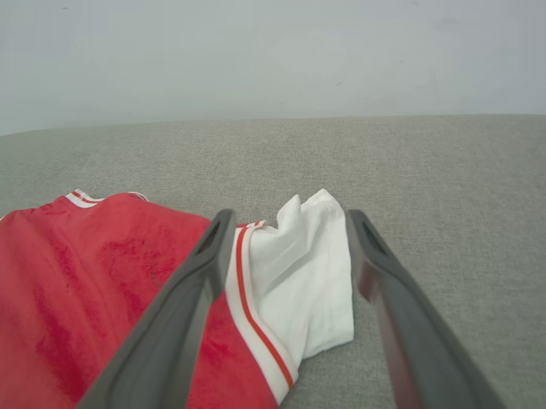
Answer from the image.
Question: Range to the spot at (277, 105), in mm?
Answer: 539 millimetres

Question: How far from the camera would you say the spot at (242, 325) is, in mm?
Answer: 178 millimetres

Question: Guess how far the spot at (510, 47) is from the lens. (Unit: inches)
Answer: 15.0 inches

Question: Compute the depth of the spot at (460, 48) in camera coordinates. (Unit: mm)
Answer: 398 millimetres

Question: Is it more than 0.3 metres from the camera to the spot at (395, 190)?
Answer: no

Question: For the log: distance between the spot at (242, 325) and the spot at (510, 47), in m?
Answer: 0.530 metres

